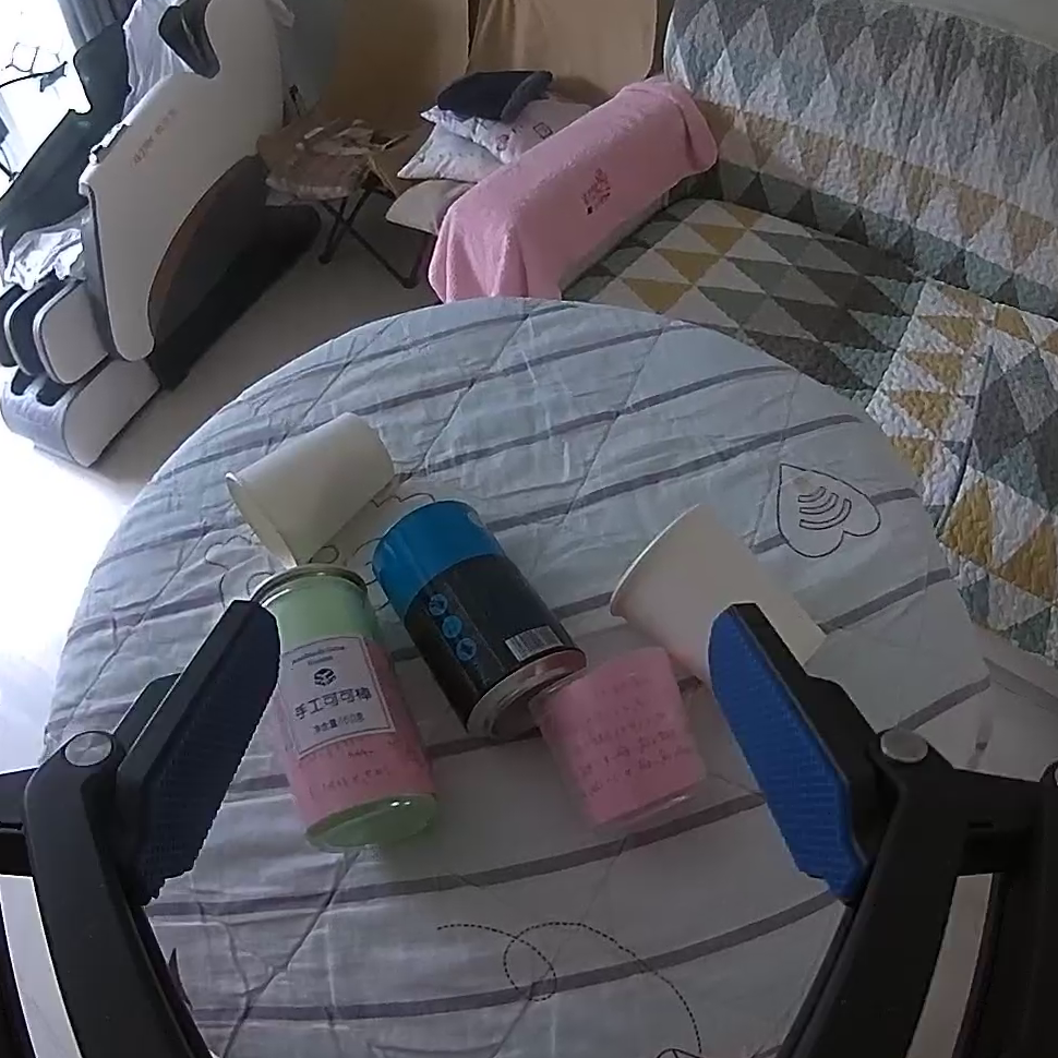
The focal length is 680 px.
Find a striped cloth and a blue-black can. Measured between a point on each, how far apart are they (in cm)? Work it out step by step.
Striped cloth: at (524, 959), depth ~ 23.1 cm
Blue-black can: at (481, 628), depth ~ 29.0 cm
Difference in the image plane ~ 14.6 cm
Depth difference = 29.0 - 23.1 = 5.9 cm
Straight-line distance = sqrt(difference in the image plane**2 + depth difference**2) = sqrt(14.6**2 + 5.9**2) = 15.7 cm
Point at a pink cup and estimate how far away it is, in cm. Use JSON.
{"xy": [614, 728], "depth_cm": 25.3}
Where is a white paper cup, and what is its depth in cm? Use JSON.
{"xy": [694, 569], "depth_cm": 28.4}
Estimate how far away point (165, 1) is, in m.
1.566
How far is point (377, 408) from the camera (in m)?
0.483
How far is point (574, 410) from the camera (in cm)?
44.3
